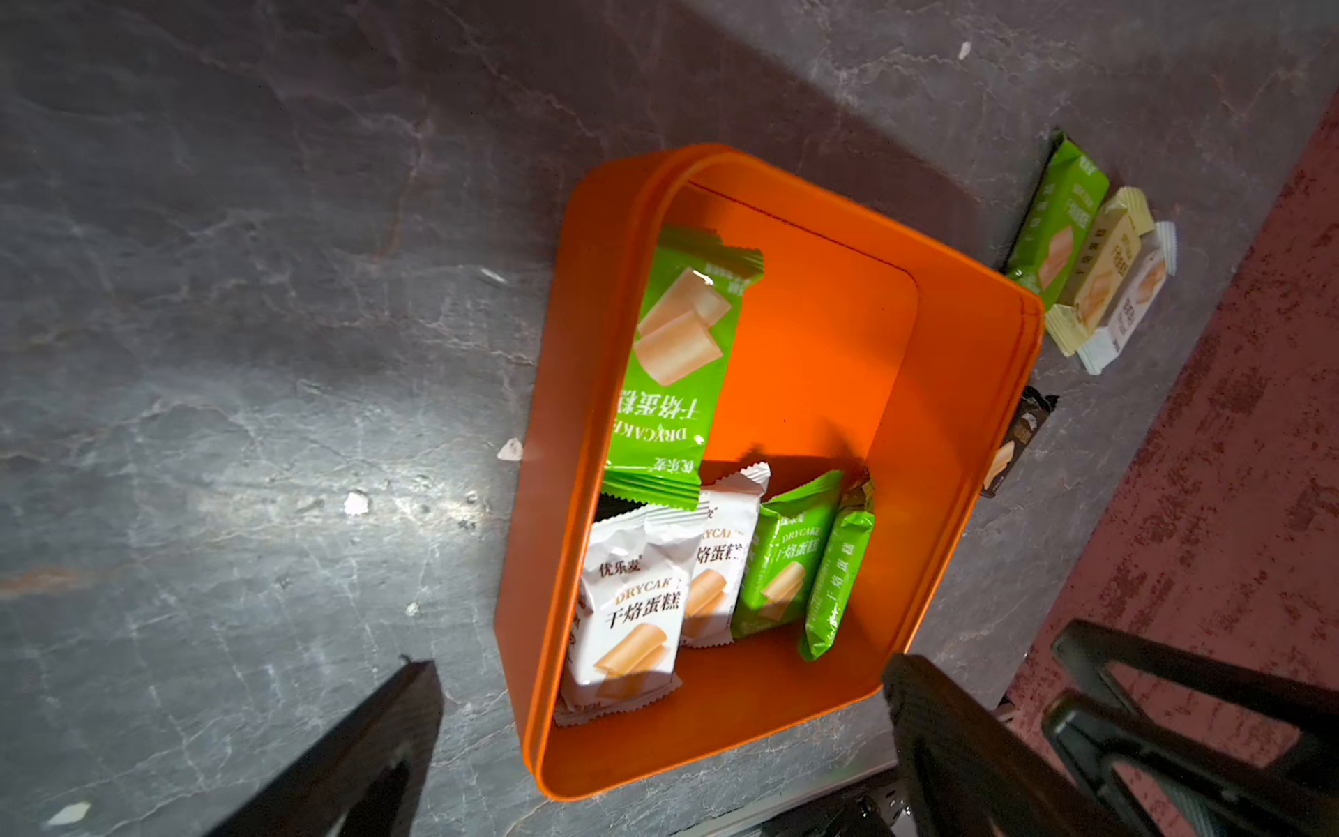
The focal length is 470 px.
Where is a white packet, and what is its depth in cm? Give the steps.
Location: (732, 498)
Edges: (698, 647), (738, 471)
Span in pixels = √((738 − 698)² + (647 − 471)²) = 180 px
Real span ≈ 8.0 cm
Distance = focal length × real span / span in pixels = 470 × 8.0 / 180 = 20.9 cm
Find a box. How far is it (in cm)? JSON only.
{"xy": [886, 341], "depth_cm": 23.4}
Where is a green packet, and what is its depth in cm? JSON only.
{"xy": [704, 274], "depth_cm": 13.8}
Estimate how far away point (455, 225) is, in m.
0.135
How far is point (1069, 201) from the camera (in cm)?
24.7
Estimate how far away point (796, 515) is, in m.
0.218
